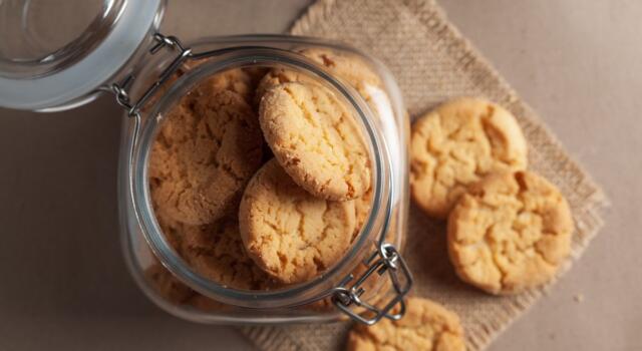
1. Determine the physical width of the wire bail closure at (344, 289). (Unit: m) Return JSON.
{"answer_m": 0.104}
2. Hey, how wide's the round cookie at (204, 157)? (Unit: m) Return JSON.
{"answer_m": 0.056}
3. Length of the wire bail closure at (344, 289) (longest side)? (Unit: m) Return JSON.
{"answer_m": 0.147}
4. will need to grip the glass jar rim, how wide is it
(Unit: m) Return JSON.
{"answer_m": 0.105}
